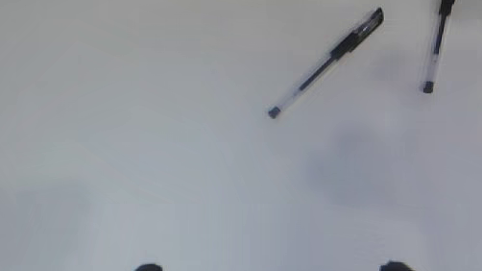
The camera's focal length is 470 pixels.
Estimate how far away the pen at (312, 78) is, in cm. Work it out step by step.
Physical span: about 14.8 cm
Endpoints: (271, 118), (382, 12)
Apparent span = sqrt((382 - 271)^2 + (118 - 12)^2) = 153 px
Depth = focal length * physical span / apparent span = 470 * 14.8 / 153 = 45.5 cm
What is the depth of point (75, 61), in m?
0.420
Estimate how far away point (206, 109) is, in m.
0.418
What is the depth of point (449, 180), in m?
0.419
